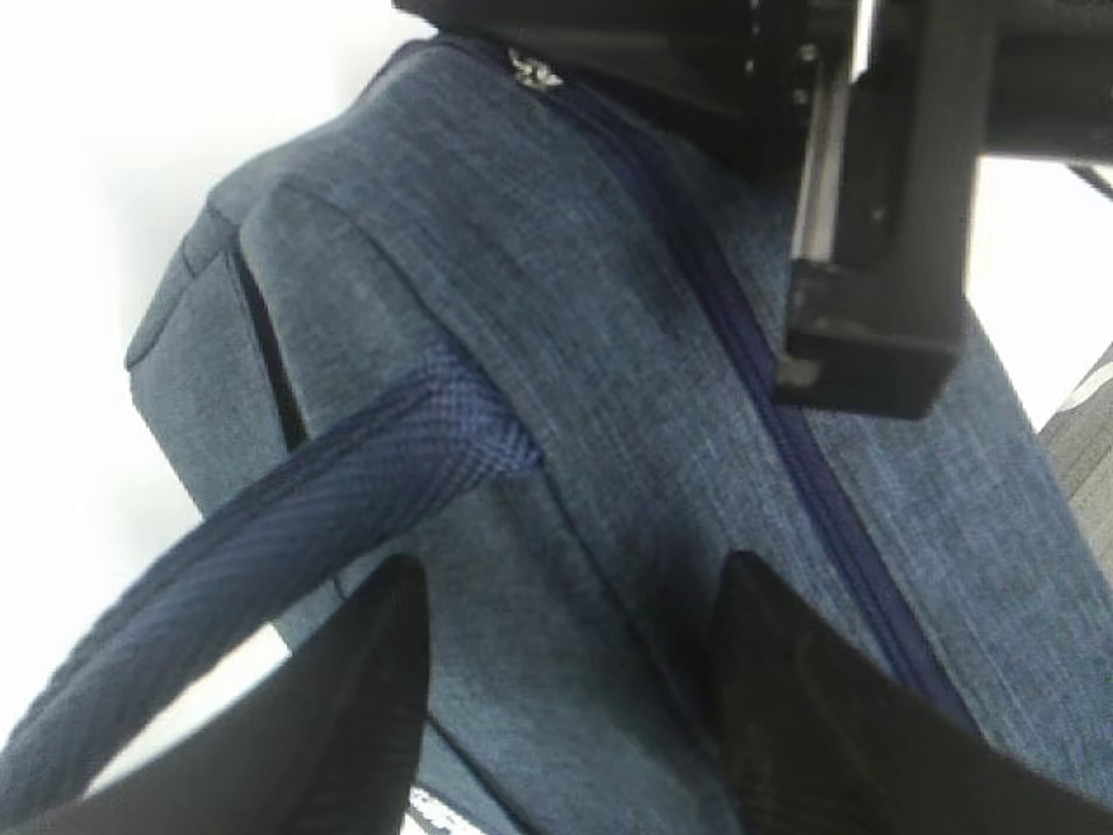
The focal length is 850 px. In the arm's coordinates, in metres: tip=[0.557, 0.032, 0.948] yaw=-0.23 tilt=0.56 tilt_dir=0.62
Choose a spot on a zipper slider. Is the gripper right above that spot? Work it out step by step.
Zipper slider: pixel (534, 73)
Where the gripper would land: (575, 642)
Offset right in the image ≈ -0.003 m
Offset up in the image ≈ 0.083 m
Image right, in the arm's axes = (cos(yaw), sin(yaw)) = (cos(-0.23), sin(-0.23)) = (0.974, -0.228)
Image up, in the arm's axes = (-sin(yaw), cos(yaw)) = (0.228, 0.974)
Move = offset right · image right + offset up · image up = -0.003 · (0.974, -0.228) + 0.083 · (0.228, 0.974) = (0.016, 0.082) m
Target = tip + move = (0.557, 0.032) + (0.016, 0.082) = (0.573, 0.114) m
Distance to move = √(0.016² + 0.082²) = 0.084 m
Lined up (within 0.02 m)? 0.084 ≥ 0.02, so no
